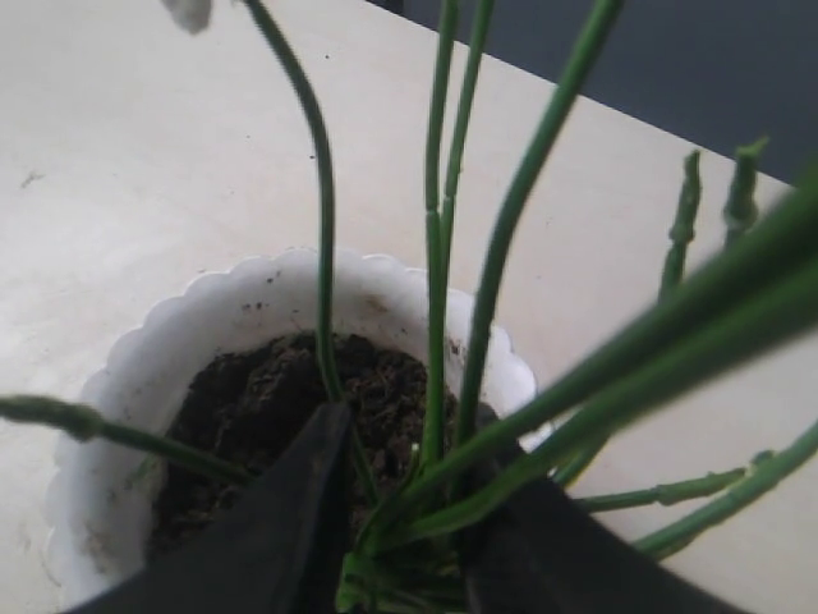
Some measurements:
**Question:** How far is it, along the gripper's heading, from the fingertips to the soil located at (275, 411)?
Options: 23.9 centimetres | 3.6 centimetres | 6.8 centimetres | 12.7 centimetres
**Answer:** 6.8 centimetres

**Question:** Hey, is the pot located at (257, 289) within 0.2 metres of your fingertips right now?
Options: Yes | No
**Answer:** Yes

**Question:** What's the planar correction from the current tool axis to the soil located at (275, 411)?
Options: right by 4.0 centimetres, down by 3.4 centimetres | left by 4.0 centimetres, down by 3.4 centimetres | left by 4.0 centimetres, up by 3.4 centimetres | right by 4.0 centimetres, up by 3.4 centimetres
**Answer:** left by 4.0 centimetres, down by 3.4 centimetres

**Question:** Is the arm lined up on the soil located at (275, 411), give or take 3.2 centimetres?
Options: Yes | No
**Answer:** No

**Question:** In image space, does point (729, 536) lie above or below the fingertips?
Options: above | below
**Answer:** below

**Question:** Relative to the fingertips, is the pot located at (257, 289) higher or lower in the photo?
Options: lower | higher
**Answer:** higher

